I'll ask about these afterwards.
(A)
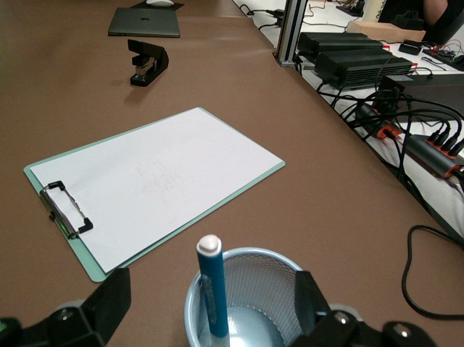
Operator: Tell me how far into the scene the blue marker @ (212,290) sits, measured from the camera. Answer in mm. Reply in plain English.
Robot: Somewhere near 175 millimeters.
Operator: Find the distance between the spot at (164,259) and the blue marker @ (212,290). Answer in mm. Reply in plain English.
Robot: Looks like 142 millimeters.
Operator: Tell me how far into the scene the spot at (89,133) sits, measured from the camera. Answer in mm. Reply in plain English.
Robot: Maybe 457 millimeters.
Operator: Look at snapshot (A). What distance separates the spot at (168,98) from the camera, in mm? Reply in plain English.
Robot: Its depth is about 572 millimeters.
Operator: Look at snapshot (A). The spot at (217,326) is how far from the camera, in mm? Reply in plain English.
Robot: Looks like 202 millimeters.
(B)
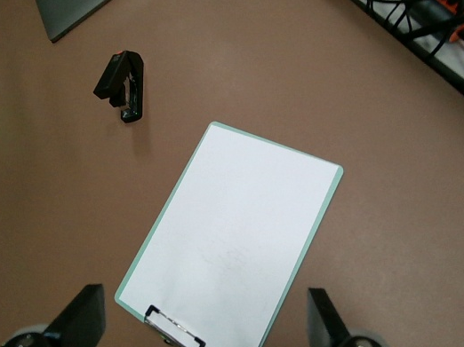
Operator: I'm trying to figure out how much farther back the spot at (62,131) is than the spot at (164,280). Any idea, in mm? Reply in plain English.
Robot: Just about 183 millimeters.
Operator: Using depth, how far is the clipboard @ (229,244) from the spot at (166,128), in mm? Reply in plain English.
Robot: It's about 232 millimeters.
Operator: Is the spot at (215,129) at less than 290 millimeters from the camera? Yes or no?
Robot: no
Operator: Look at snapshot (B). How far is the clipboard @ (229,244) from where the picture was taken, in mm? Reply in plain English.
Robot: Its depth is about 471 millimeters.
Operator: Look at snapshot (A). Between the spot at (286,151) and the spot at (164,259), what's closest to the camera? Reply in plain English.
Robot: The spot at (164,259) is closer.
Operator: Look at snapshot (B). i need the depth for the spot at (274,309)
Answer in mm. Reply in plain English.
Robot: The spot at (274,309) sits about 422 millimeters away.
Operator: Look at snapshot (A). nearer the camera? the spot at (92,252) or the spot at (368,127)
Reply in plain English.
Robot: The spot at (92,252), by the look of it.
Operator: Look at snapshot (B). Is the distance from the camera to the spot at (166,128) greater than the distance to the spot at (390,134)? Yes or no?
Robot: yes
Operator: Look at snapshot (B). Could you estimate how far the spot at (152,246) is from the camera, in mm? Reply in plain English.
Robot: Roughly 511 millimeters.
